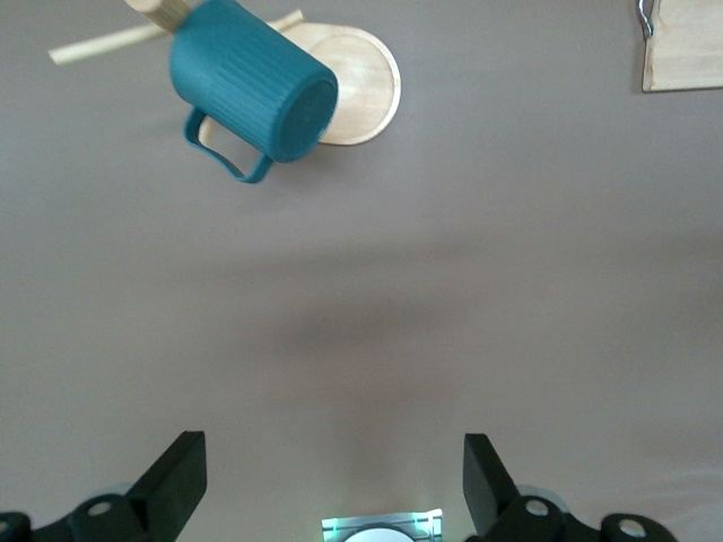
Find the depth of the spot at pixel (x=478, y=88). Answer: 551 millimetres
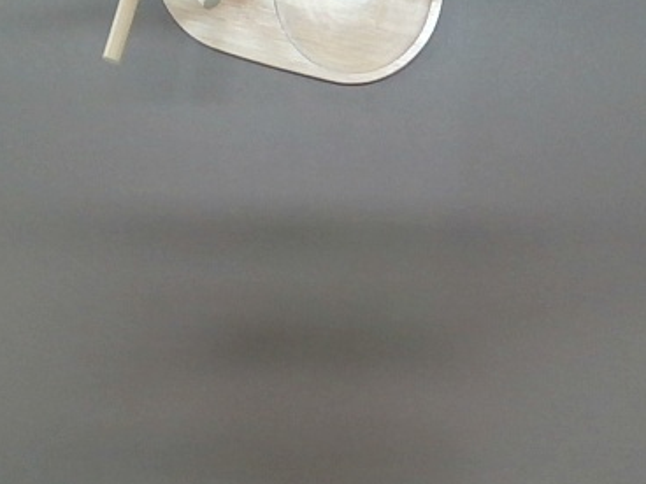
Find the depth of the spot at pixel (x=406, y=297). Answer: 585 millimetres
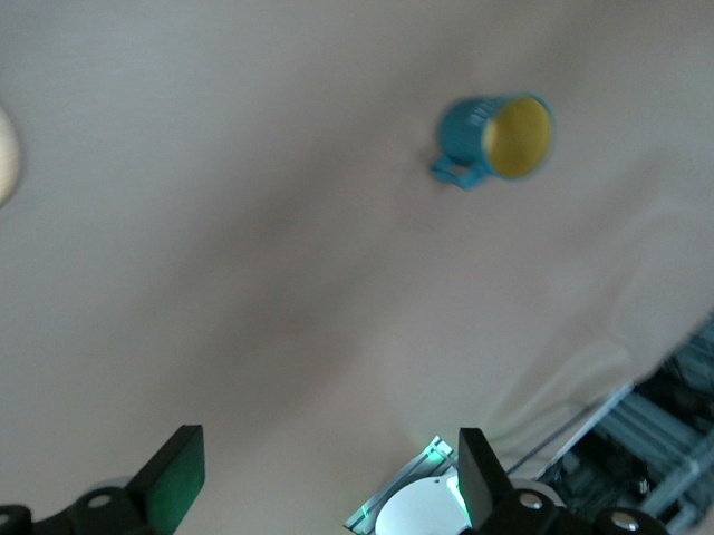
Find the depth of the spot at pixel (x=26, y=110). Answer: 356 millimetres
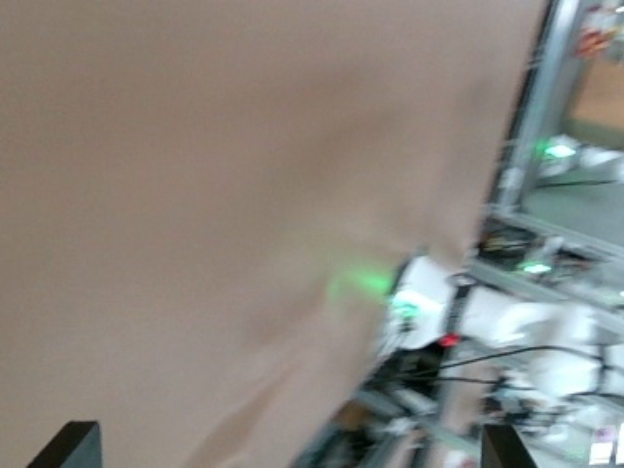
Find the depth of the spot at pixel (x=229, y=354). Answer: 787 millimetres
